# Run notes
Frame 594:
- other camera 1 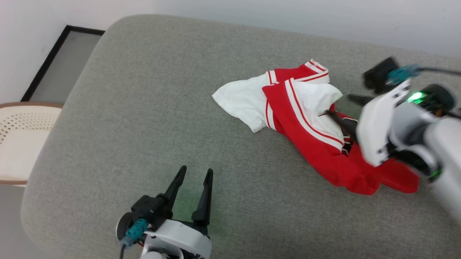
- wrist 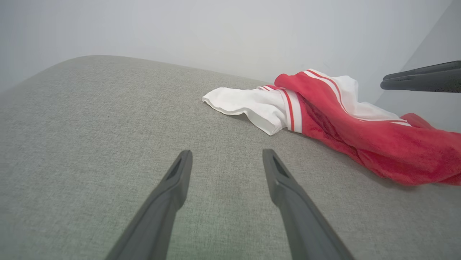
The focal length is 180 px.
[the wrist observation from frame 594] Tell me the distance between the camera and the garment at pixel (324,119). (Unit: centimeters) 22.6
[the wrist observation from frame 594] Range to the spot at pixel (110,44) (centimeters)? 55.0
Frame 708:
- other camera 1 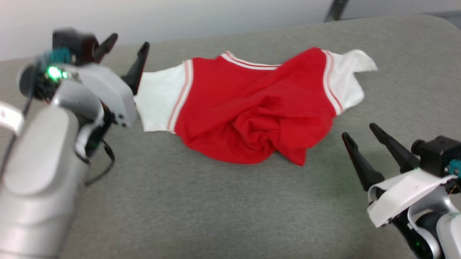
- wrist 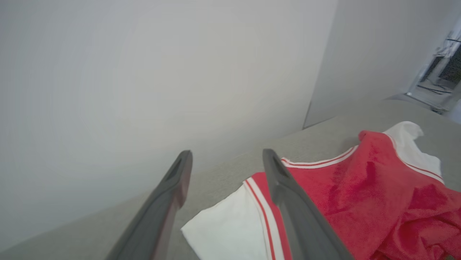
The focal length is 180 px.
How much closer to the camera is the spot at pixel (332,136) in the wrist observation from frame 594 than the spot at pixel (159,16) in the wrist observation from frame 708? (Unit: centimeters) 6.7
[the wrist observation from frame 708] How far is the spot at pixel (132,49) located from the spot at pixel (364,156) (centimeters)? 44.6
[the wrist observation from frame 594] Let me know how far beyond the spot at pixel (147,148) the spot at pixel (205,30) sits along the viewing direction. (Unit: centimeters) 32.9
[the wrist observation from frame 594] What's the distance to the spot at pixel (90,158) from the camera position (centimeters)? 17.0
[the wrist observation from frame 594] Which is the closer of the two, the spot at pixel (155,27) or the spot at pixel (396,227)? spot at pixel (396,227)
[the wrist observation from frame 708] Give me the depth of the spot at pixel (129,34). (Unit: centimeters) 29.4
